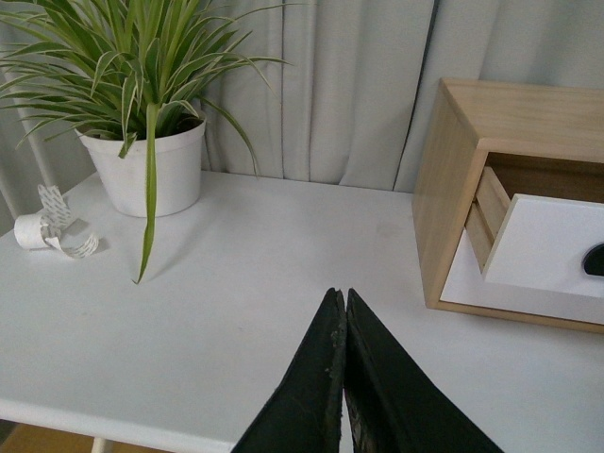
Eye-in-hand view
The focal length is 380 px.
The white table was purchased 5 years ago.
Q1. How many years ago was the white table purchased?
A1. The white table was purchased 5 years ago.

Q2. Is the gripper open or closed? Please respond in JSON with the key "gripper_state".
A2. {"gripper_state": "closed"}

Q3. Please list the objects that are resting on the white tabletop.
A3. The tabletop holds a leafy green plant in a white pot, a curled white object, and a wooden box with a white-fronted drawer.

Q4. Has the drawer at (553, 244) got more than 6.8 in of space between it and the camera?
A4. Yes.

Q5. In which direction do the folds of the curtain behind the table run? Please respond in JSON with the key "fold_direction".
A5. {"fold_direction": "vertical"}

Q6. how far pixel (296, 70) from the drawer at (553, 244)
Measure in inches. Answer in a sentence.
A6. The drawer at (553, 244) lies at a distance from pixel (296, 70) of about 17.2 in.

